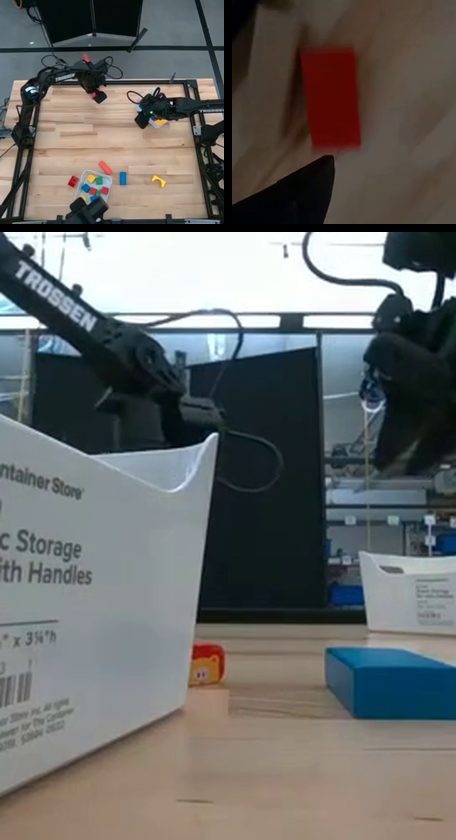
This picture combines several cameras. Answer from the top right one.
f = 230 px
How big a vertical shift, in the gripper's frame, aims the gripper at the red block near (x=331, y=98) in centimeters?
Up 2.7 centimeters.
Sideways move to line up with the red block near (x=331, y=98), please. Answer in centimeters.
Left 3.8 centimeters.
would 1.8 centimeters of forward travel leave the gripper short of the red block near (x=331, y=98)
Yes.
